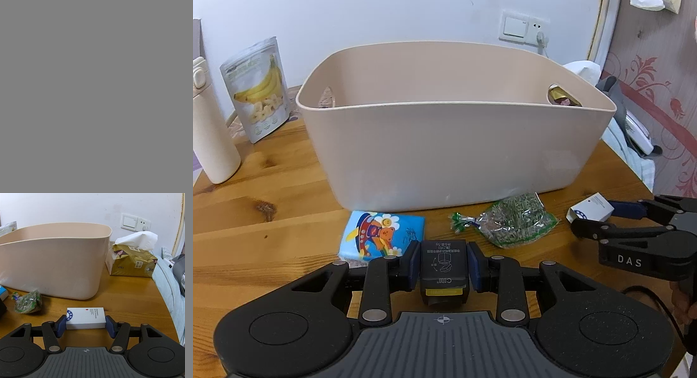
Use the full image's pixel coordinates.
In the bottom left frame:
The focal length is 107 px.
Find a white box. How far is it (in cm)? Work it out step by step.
Location: (86, 317)
Edges: (85, 307), (86, 329)
Span in pixels = √((86 − 85)² + (329 − 307)²) = 22 px
Actual span ≈ 3.0 cm
Depth = focal length × actual span / span in pixels = 107 × 3.0 / 22 = 14.6 cm
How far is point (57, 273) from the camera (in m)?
0.148
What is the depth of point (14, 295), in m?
0.179
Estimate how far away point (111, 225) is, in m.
0.471
